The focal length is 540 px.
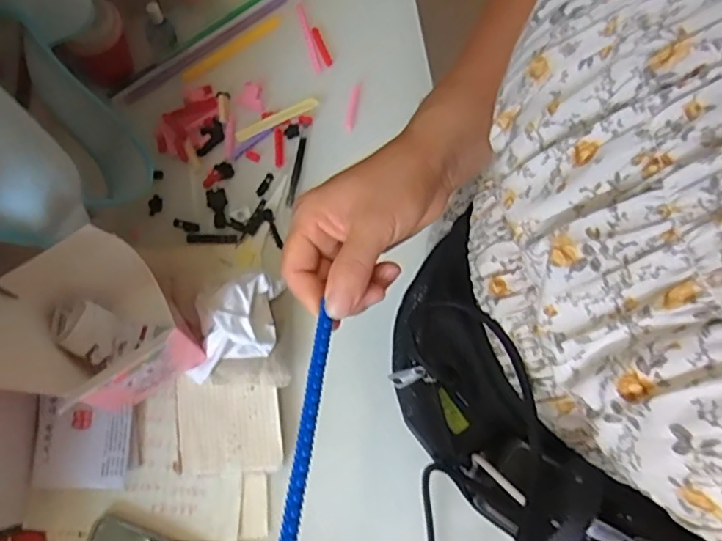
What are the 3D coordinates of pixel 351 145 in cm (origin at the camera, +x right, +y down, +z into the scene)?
(-1.3, -12.6, 55.4)

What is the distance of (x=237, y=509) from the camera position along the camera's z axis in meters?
0.436

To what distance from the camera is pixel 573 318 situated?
230 mm

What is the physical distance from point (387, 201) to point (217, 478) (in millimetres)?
289

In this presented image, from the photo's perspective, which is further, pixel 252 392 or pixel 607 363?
pixel 252 392

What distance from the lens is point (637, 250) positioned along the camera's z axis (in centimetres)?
21.0

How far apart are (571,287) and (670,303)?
34 mm

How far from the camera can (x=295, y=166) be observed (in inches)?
21.14

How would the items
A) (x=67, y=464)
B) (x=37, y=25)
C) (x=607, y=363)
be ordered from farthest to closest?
(x=67, y=464), (x=37, y=25), (x=607, y=363)

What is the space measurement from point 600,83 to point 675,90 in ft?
0.086

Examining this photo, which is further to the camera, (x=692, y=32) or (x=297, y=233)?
(x=297, y=233)

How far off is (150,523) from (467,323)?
1.008ft

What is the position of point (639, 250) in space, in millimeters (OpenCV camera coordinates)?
(96, -7, 210)

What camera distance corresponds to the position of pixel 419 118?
32.8cm

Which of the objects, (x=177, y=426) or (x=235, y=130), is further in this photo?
(x=235, y=130)

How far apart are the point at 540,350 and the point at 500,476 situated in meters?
0.076

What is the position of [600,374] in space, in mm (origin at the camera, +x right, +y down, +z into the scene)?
(88, 40, 220)

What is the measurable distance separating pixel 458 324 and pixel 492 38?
17.9cm

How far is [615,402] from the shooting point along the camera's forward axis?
213 mm

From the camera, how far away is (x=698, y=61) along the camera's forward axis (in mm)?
200

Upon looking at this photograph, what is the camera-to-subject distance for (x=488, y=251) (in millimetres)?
333

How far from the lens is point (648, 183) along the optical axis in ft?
0.684

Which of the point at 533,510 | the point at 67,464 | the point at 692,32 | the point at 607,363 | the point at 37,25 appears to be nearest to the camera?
the point at 692,32
